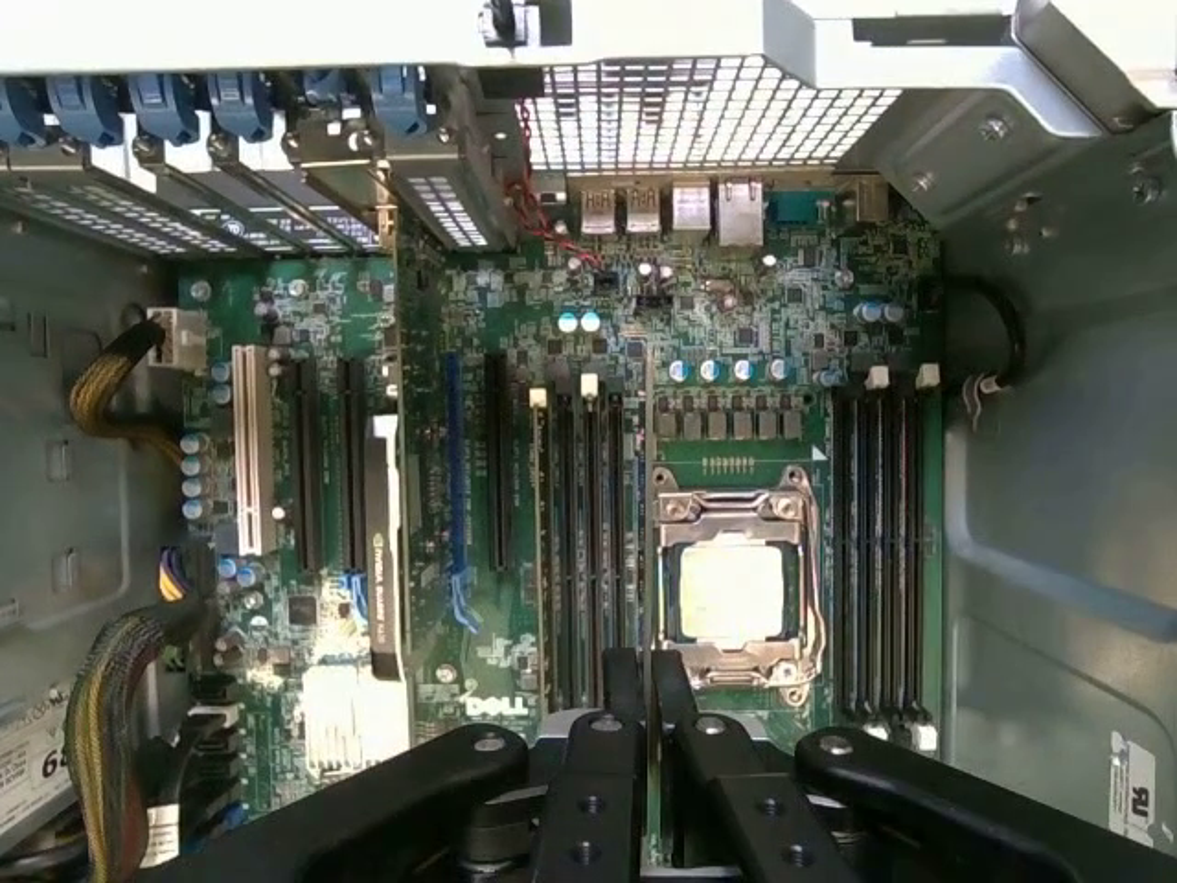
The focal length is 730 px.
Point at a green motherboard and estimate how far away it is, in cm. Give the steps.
Position in the image: (488, 412)
Endpoints: (196, 532), (939, 441)
Span in the image = sqrt((939 - 196)^2 + (532 - 441)^2) = 749 px
Real span: about 31.8 cm
Depth = focal length * real span / span in the image = 730 * 31.8 / 749 = 31.0 cm
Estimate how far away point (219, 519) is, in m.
0.308
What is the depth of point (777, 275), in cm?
30.1
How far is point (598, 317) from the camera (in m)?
0.302
